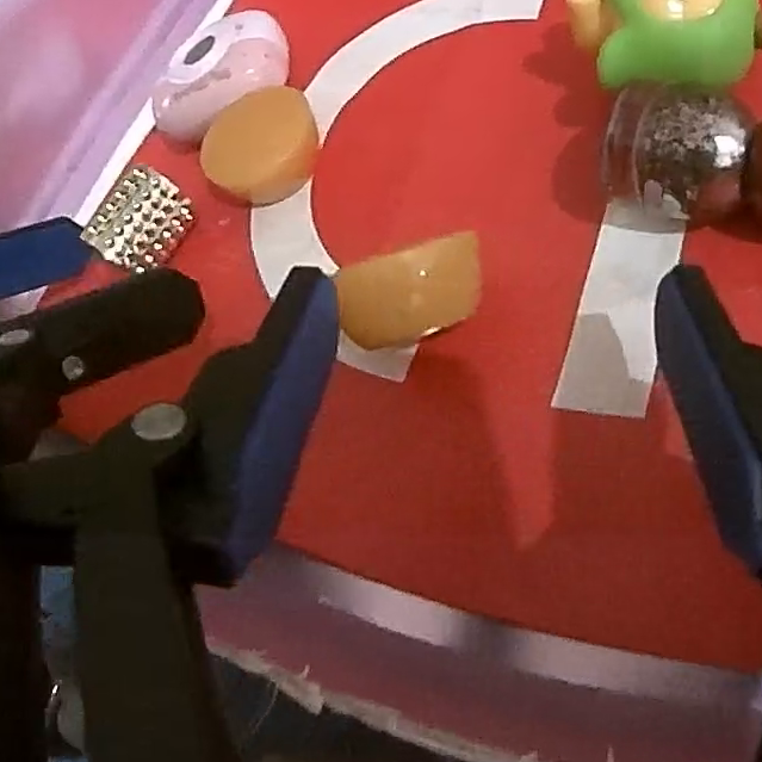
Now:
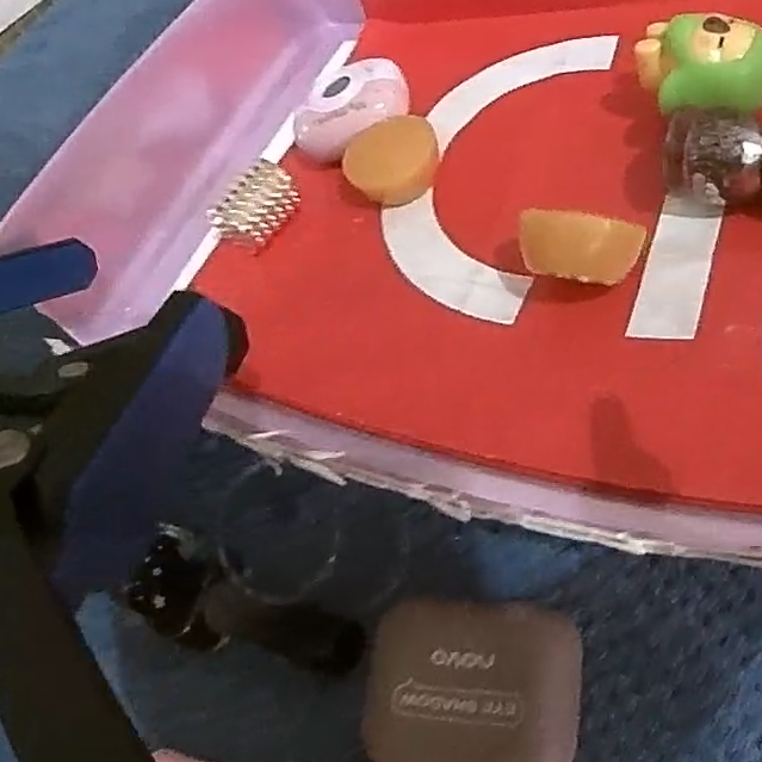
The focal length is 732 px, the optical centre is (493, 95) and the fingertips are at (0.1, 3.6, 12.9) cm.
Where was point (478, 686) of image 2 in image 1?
out of view
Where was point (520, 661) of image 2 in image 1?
out of view
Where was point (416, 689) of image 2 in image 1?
out of view
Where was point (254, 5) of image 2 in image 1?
out of view
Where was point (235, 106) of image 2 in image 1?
[108, 71]
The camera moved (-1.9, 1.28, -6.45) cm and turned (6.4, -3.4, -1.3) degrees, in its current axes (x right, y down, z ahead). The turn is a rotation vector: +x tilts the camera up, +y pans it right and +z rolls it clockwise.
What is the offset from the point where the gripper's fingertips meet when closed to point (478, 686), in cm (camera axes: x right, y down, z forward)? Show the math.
Match in image 1: out of view, so can't triangulate
Depth by eye ≈ 12.0 cm
Right of the camera ≈ -0.3 cm
Down from the camera ≈ 12.8 cm
Offset = (right, down, depth) - fingertips = (-0.3, 12.8, 12.0) - (0.1, 3.6, 12.9) = (-0.4, 9.2, -0.9) cm
Between the fingers? no
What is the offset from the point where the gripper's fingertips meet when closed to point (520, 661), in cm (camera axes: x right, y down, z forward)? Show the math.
Match in image 1: out of view, so can't triangulate
Depth by eye ≈ 12.3 cm
Right of the camera ≈ 0.6 cm
Down from the camera ≈ 12.2 cm
Offset = (right, down, depth) - fingertips = (0.6, 12.2, 12.3) - (0.1, 3.6, 12.9) = (0.5, 8.6, -0.6) cm
Between the fingers? no
